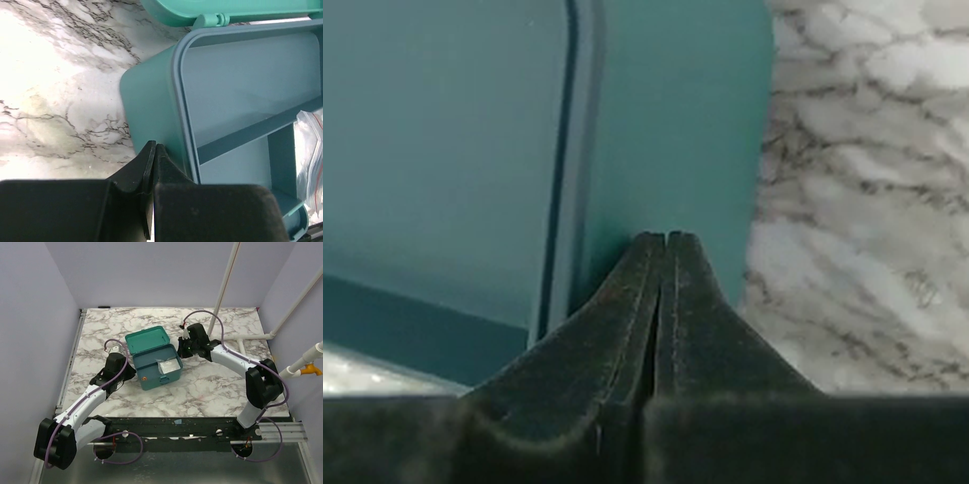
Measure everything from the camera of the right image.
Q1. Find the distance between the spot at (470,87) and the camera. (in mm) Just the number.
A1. 221

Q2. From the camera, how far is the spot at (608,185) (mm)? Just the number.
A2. 138

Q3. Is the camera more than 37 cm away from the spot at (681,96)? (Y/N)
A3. N

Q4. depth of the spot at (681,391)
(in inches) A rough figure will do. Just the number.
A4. 3

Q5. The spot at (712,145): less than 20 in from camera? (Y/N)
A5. Y

